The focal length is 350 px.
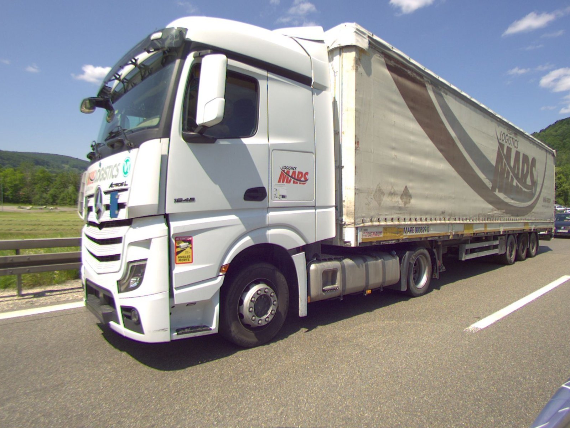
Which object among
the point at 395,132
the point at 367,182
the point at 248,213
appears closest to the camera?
the point at 248,213

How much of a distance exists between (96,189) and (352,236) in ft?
11.7

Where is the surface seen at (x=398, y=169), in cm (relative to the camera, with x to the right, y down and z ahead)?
(187, -70, 577)

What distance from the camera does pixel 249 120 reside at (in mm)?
4268

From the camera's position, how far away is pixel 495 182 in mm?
8998

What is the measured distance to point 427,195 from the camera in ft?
21.1

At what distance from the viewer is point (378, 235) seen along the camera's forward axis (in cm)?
539

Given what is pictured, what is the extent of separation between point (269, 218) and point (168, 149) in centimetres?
132

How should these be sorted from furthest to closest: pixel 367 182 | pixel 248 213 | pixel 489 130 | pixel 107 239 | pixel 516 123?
pixel 516 123, pixel 489 130, pixel 367 182, pixel 107 239, pixel 248 213

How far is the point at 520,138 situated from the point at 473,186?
4122 mm

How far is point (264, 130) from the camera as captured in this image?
3.92 meters

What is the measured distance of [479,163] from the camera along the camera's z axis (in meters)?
8.26

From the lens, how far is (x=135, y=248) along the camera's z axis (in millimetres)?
3629

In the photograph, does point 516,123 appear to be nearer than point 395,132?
No

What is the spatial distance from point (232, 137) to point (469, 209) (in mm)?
6229

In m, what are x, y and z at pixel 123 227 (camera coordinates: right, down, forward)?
(-1.78, 0.14, 3.91)

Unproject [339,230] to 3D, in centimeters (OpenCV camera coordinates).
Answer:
(78, 22, 504)

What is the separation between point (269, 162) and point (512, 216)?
8881 millimetres

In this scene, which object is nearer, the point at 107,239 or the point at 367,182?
the point at 107,239

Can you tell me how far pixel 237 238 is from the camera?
3729 mm

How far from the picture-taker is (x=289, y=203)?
4242mm

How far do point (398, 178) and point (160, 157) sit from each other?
3883 mm

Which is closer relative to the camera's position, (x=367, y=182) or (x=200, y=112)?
(x=200, y=112)
